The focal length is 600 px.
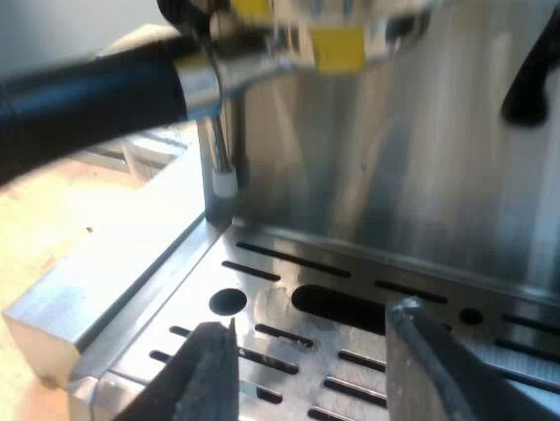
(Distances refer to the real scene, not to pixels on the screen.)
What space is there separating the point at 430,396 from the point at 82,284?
26.3 cm

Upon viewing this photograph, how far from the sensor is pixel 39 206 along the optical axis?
0.479 metres

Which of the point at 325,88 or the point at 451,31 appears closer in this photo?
the point at 451,31

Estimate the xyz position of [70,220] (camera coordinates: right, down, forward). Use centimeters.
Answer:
(-15.7, 0.7, 46.0)

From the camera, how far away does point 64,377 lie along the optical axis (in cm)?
32.5

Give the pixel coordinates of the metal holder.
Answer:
(273, 61)

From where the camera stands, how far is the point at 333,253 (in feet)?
1.044

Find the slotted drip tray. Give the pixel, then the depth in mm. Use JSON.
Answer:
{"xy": [370, 297], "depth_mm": 291}

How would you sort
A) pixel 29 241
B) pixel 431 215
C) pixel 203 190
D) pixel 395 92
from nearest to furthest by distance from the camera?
pixel 395 92 < pixel 431 215 < pixel 203 190 < pixel 29 241

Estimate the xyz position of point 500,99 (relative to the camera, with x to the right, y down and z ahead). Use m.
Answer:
(0.087, -0.044, 0.237)

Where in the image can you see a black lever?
[537,70]

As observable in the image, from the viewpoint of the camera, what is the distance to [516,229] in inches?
10.51

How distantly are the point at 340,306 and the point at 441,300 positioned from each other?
0.048 meters

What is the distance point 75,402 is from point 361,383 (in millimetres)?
127

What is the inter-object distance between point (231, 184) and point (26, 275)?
182mm

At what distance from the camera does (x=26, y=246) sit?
1.444ft

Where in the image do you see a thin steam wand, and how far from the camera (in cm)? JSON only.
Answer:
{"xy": [218, 159], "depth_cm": 31.8}

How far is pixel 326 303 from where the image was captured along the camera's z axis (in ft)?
0.958

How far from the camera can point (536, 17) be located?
21.5cm

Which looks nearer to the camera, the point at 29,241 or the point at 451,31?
the point at 451,31

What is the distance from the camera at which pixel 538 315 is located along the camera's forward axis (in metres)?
0.270
